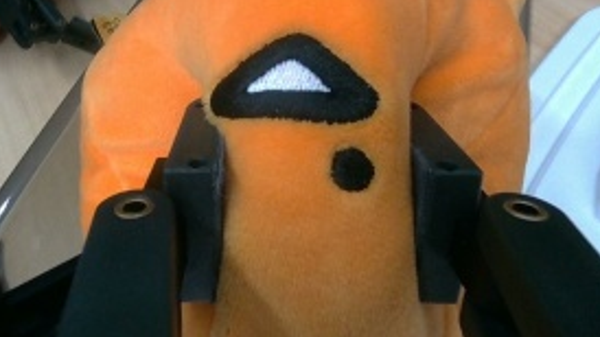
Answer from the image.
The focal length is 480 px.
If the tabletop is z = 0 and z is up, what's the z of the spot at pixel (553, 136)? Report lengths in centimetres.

0.0 cm

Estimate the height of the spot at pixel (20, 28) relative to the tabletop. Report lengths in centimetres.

5.6 cm

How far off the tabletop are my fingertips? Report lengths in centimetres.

17.7 cm

